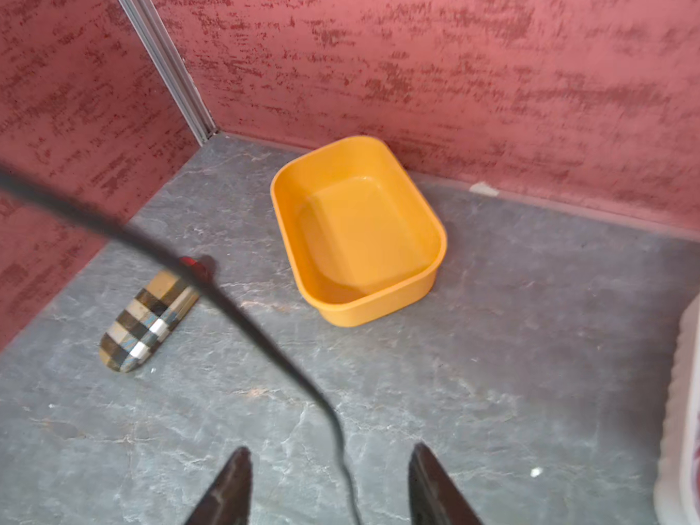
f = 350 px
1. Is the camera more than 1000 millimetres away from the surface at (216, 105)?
no
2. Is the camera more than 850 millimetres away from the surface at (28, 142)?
no
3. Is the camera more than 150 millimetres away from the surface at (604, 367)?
yes
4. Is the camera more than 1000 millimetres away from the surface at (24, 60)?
no
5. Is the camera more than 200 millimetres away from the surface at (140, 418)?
yes
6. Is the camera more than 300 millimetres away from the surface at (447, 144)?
yes
